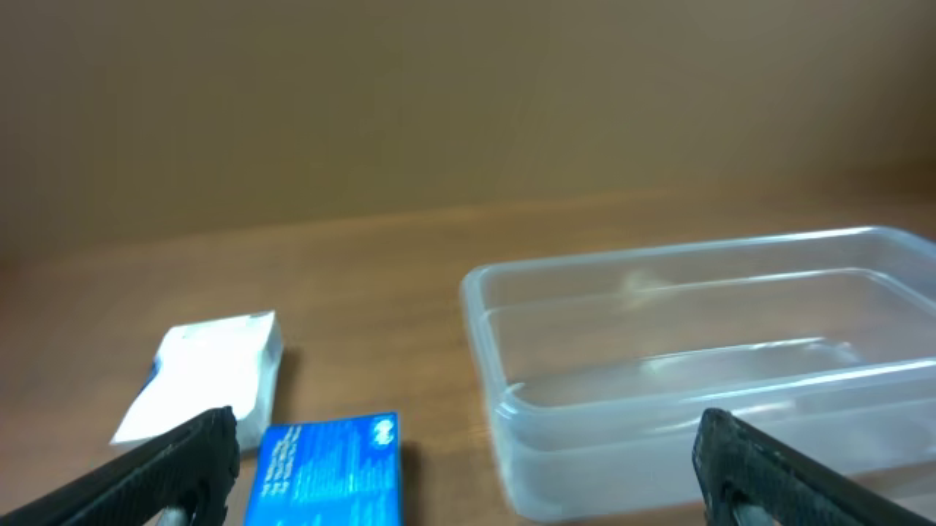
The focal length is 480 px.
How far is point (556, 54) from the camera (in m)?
0.567
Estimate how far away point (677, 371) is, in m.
0.361
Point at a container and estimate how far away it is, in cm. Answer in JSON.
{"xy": [771, 328], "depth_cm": 37.5}
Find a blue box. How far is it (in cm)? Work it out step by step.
Pixel: (326, 482)
Edge pixels: (258, 469), (399, 469)
Apparent size = 399 - 258 = 141 px
Actual size ≈ 7.9 cm
Distance from the camera = focal length · actual size / apparent size = 480 · 7.9 / 141 = 26.9 cm
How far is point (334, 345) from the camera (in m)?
0.404
